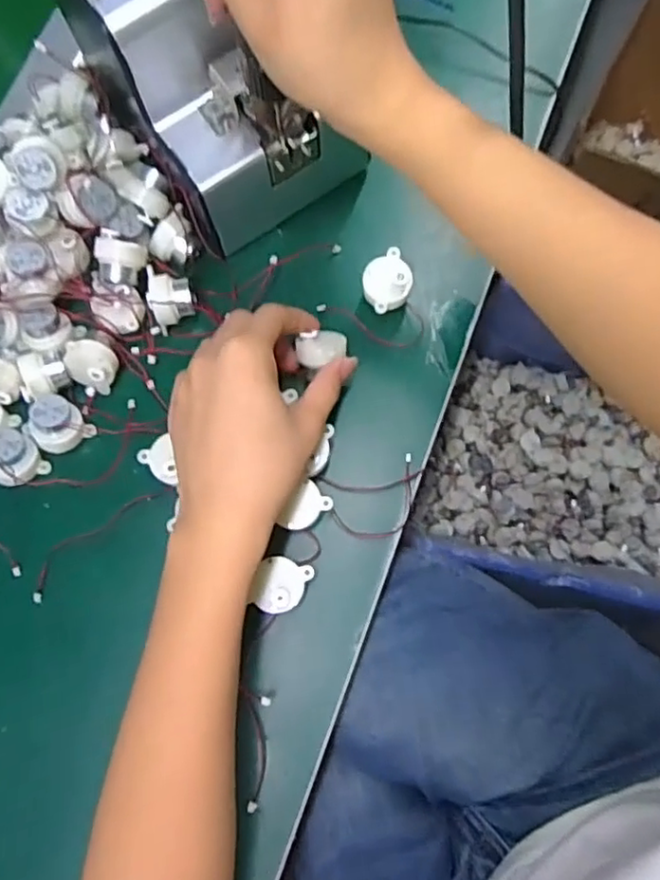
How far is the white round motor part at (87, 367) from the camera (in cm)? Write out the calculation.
Edge pixels: (63, 353), (117, 373)
Actual size ~ 3.8 cm
Apparent size = sqrt((117 - 63)**2 + (373 - 353)**2) = 58 px
Focal length ~ 640 px
Distance from the camera = focal length * actual size / apparent size = 640 * 3.8 / 58 = 41.9 cm
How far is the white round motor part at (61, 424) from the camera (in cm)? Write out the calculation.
Edge pixels: (37, 398), (75, 449)
Actual size ~ 4.1 cm
Apparent size = sqrt((75 - 37)**2 + (449 - 398)**2) = 64 px
Distance from the camera = focal length * actual size / apparent size = 640 * 4.1 / 64 = 41.0 cm
